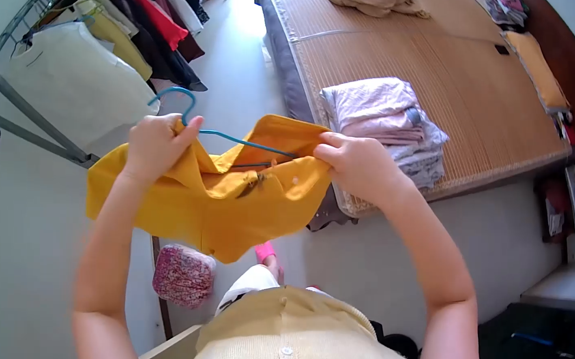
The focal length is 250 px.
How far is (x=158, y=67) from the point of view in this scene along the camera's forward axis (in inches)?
33.04

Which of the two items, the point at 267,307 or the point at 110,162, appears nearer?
the point at 110,162

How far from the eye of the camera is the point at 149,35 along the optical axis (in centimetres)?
71.1

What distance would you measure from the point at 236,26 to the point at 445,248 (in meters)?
2.493

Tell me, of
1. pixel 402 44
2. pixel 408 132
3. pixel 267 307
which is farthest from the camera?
pixel 402 44

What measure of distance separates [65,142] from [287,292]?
86.0 centimetres

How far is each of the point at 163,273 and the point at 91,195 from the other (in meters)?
0.857

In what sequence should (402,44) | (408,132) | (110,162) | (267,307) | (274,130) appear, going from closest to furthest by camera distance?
(110,162) < (267,307) < (274,130) < (408,132) < (402,44)

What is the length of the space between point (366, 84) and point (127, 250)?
891mm

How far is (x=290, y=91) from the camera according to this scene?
3.475 ft

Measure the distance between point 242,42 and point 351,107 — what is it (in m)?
1.735

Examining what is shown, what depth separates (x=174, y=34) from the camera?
0.859 meters

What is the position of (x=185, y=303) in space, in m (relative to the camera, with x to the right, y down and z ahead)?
(-0.490, 0.599, 1.032)

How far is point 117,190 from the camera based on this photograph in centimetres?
26.9

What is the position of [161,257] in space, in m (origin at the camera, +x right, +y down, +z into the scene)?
(-0.639, 0.391, 1.112)

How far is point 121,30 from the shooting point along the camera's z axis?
58.9cm

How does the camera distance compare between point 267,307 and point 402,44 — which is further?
point 402,44

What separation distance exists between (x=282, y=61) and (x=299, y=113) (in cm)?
32.4

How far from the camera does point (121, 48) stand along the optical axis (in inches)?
24.69

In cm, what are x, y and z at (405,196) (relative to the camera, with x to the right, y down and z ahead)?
(14.6, 1.8, 28.5)

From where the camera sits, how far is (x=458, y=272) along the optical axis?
0.264m

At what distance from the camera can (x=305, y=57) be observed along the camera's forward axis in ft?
3.527
